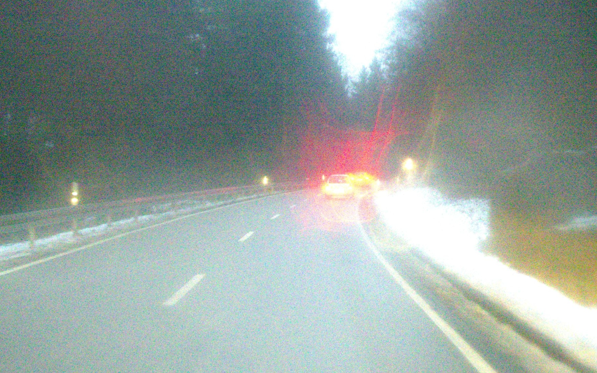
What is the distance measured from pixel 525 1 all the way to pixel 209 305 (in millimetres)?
18906

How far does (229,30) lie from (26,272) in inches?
2465

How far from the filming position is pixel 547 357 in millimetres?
9509

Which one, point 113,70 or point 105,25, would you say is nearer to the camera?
point 105,25

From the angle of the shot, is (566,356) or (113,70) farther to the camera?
(113,70)

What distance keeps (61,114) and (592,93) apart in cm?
2413

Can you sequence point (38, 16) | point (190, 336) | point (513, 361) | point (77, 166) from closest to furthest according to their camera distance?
point (513, 361)
point (190, 336)
point (38, 16)
point (77, 166)

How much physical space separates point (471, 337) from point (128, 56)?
123 ft

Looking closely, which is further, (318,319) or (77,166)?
(77,166)

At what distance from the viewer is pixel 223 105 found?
261ft

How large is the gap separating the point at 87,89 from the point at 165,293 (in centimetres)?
3016

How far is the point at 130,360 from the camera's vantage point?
31.2 feet

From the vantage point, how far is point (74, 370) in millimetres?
9096

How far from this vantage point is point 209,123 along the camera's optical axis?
261 ft

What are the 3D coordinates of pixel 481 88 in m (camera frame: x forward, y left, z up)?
(44.49, -7.17, 3.81)

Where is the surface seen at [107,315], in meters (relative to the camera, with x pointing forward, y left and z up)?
(12.60, 2.12, -1.43)

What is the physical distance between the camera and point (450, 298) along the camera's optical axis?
1410cm

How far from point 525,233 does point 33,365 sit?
27.1 feet

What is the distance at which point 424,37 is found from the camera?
63149 mm

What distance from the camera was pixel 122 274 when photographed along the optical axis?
1747 centimetres

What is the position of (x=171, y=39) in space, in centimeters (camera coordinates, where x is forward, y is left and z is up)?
(5992, 672, 773)

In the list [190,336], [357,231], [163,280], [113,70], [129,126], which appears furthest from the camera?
[129,126]

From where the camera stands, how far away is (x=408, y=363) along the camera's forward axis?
9.53 metres
